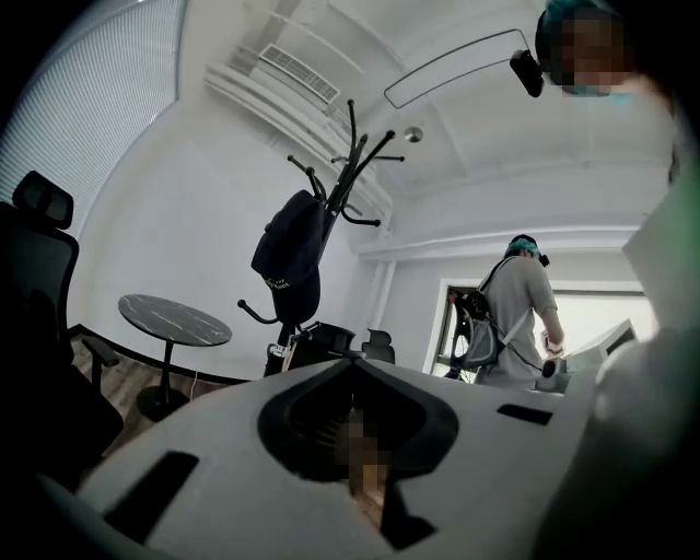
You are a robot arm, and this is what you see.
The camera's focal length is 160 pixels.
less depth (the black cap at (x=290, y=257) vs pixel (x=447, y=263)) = The black cap at (x=290, y=257).
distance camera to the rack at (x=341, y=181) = 0.43 m.
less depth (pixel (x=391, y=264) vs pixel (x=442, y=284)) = Pixel (x=442, y=284).
